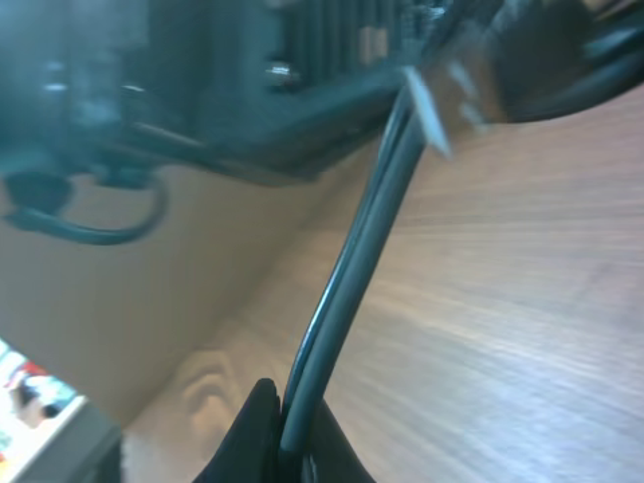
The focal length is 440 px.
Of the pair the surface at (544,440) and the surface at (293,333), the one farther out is the surface at (293,333).
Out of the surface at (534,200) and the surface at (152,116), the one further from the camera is the surface at (534,200).
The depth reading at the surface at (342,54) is 4 inches.
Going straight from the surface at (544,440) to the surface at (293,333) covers 14 inches.
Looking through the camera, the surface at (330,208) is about 33 inches away.
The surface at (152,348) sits 31 inches from the camera.
